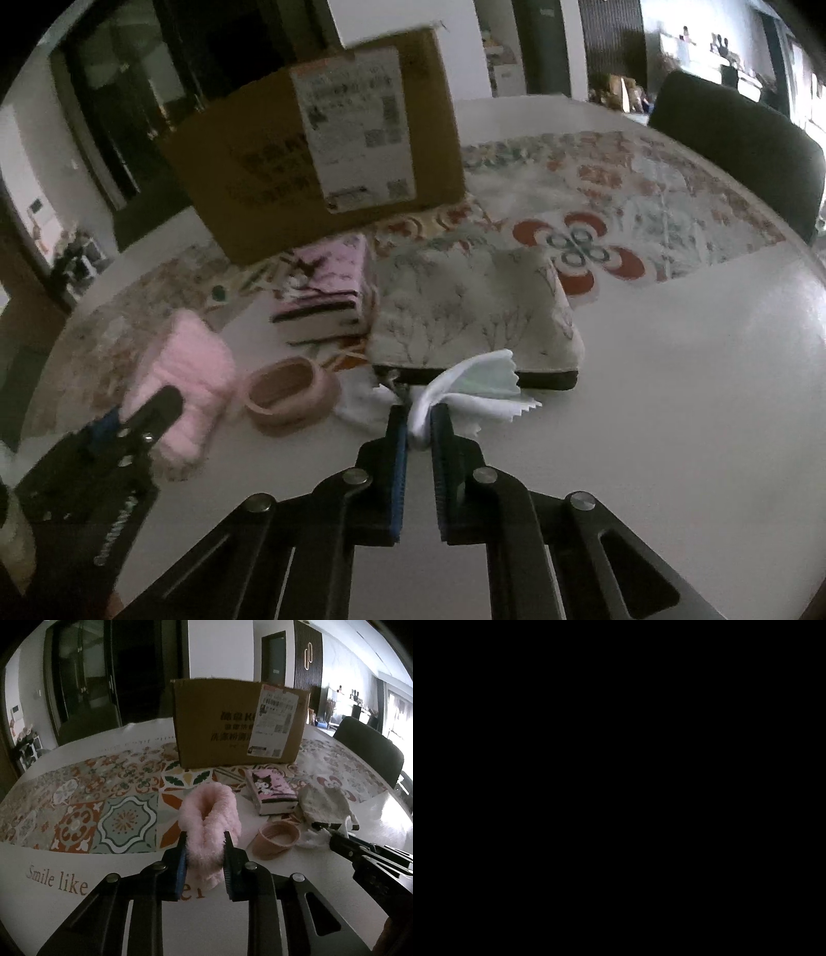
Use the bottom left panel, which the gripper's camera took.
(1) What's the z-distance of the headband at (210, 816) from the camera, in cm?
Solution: 11.8 cm
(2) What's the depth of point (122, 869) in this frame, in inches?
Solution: 5.4 in
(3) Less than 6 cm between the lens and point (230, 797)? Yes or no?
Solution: No
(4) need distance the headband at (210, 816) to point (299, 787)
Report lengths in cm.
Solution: 19.2 cm
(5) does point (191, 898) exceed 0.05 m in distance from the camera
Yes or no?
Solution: Yes
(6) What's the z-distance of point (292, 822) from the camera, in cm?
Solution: 17.8 cm
